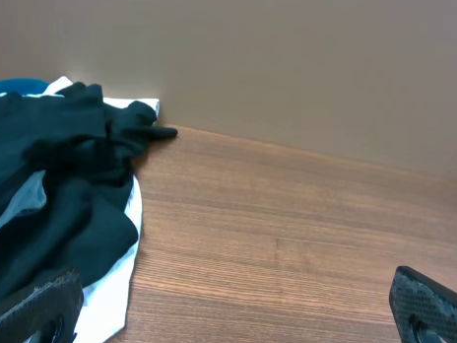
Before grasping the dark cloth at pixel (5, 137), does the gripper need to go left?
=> Yep
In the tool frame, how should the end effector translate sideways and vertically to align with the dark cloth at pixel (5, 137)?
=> 22.1 cm left; 3.3 cm down
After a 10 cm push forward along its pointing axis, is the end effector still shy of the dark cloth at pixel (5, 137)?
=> Yep
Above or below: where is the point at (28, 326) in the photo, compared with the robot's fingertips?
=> Below
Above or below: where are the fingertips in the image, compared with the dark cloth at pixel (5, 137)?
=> Below
